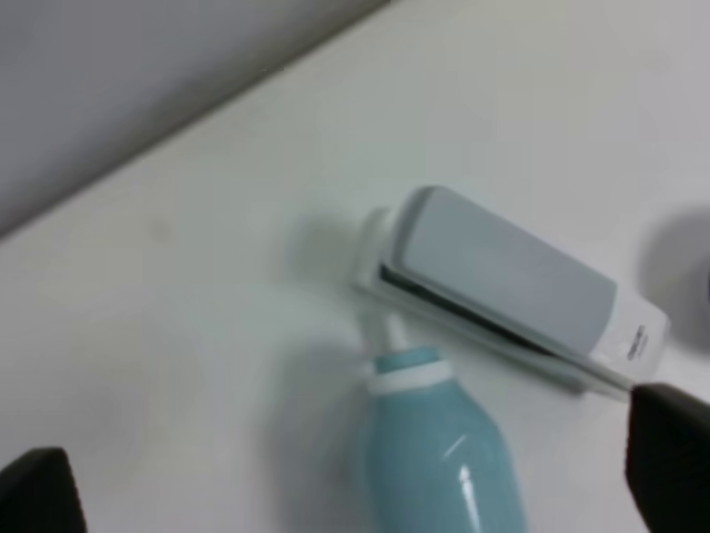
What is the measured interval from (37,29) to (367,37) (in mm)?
142

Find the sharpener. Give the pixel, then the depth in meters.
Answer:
[505,272], 0.243 meters

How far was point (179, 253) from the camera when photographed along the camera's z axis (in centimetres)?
30.7

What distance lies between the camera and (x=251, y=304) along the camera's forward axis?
304 millimetres

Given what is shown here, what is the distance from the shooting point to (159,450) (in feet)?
0.976

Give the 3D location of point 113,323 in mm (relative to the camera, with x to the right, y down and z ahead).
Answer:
(-111, 24, 302)

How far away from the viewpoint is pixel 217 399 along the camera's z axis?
0.985 feet

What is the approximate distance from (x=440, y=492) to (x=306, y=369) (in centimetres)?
9.2

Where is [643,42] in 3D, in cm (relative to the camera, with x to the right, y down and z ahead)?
(13.7, -11.1, 33.0)

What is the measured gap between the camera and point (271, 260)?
1.007 feet

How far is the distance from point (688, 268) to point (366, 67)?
17.7 cm

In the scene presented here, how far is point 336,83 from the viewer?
31.7 cm

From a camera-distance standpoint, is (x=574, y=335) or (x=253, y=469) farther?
(x=253, y=469)

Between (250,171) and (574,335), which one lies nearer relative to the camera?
(574,335)

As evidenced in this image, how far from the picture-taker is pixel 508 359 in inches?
12.10

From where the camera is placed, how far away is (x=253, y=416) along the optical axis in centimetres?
29.9

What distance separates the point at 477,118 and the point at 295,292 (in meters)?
0.119
